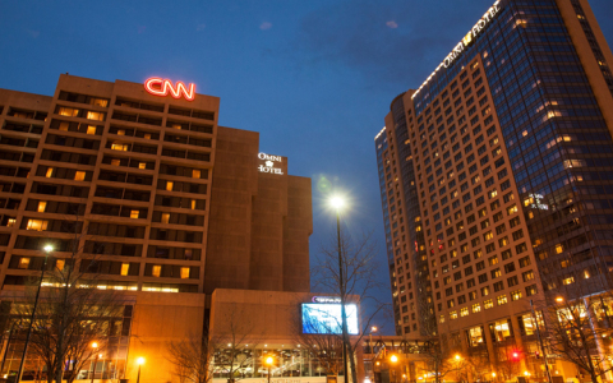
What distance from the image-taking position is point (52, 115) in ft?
260

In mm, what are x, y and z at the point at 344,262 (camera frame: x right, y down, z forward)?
(1898, 3521, 20067)

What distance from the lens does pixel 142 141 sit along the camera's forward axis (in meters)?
79.4

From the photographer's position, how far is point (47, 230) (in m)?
70.9

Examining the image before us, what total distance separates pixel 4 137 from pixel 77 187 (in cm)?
1938

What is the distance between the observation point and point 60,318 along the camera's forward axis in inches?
953

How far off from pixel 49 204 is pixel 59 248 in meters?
7.83

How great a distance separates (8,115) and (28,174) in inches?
606

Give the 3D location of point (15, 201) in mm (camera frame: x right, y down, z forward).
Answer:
(-51969, 1838, 77829)

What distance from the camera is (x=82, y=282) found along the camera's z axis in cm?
3532

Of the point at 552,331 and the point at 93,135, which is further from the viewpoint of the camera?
the point at 93,135

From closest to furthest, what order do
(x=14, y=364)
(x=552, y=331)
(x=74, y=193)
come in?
(x=552, y=331), (x=14, y=364), (x=74, y=193)

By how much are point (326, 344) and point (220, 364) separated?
14.6 meters

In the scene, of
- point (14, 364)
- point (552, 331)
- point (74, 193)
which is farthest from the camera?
point (74, 193)

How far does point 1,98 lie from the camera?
84440 mm

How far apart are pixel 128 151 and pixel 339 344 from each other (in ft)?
181

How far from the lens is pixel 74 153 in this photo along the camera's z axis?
78690 millimetres

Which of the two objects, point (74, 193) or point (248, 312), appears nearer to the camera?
point (248, 312)

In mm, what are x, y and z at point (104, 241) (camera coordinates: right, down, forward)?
(-32143, 8158, 67962)

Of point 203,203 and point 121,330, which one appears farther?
point 203,203

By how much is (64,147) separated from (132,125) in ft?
38.9

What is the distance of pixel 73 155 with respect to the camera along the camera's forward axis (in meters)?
78.8

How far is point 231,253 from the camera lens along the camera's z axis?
3119 inches
